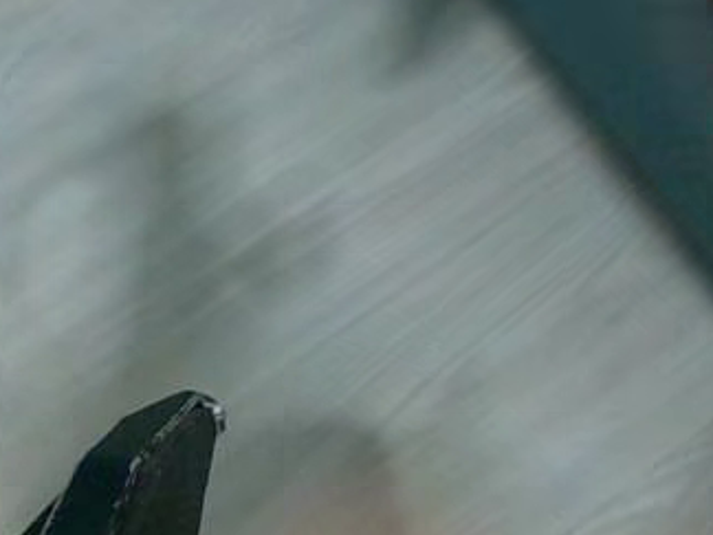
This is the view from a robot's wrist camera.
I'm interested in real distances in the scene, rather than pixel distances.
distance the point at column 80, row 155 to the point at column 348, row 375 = 24.5 centimeters
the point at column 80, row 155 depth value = 64.4 centimeters
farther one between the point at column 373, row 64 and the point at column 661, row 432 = the point at column 373, row 64
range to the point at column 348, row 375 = 58.2 centimeters
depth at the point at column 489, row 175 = 62.1 centimeters
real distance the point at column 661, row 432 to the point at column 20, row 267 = 43.5 centimeters
